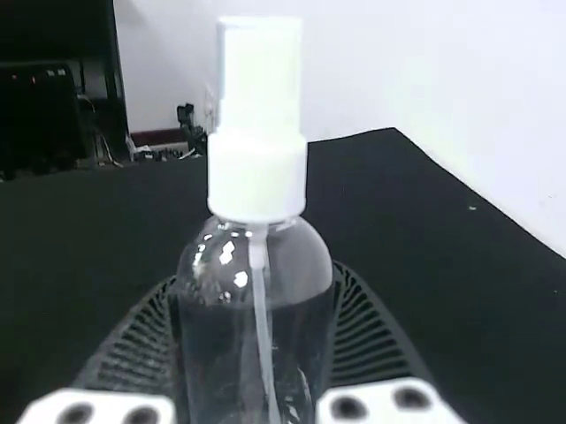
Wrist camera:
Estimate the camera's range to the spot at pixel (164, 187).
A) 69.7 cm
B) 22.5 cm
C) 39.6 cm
C
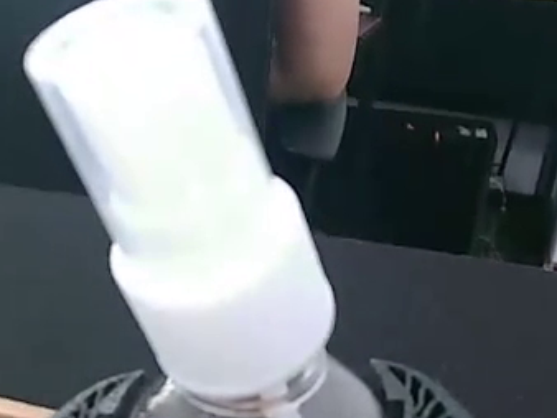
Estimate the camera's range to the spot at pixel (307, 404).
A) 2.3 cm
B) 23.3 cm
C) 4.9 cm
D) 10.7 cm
D
